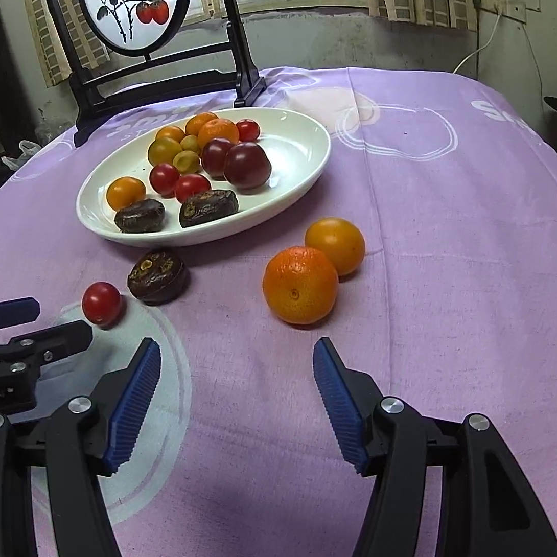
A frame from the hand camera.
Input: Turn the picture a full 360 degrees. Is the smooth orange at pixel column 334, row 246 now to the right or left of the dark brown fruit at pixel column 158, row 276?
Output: right
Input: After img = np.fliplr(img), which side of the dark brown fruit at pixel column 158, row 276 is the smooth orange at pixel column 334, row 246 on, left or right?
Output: left
